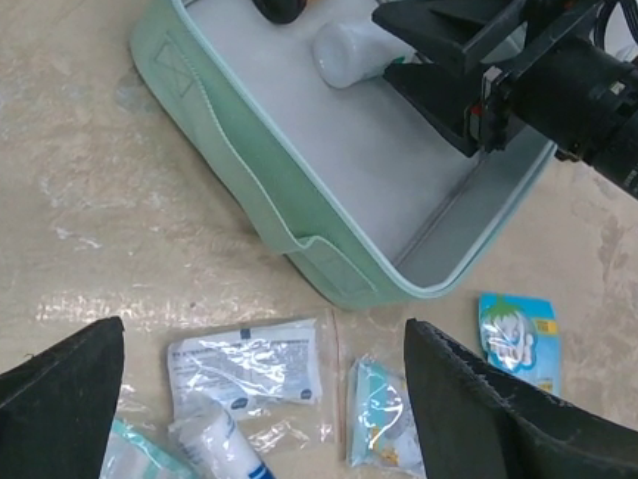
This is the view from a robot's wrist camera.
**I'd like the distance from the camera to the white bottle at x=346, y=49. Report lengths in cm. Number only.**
39.7

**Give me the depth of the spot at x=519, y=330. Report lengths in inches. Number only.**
18.5

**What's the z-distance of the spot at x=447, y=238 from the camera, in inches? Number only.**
16.0

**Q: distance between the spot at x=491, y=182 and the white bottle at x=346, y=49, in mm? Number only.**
149

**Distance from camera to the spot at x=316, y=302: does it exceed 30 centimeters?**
yes

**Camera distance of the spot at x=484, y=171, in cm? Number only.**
47.4

